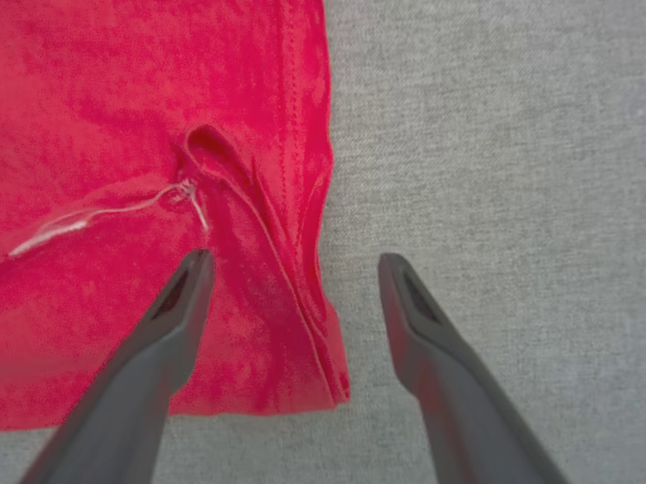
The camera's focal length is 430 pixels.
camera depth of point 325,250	5.2 inches.
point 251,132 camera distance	4.9 inches.
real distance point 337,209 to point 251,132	1.4 inches.
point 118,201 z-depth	4.9 inches.
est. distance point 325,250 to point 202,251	1.6 inches.
